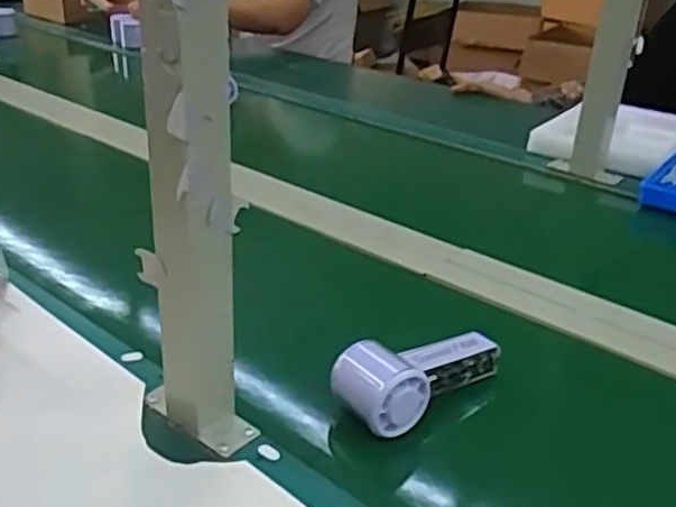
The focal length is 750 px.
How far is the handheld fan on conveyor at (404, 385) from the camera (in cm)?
60.6
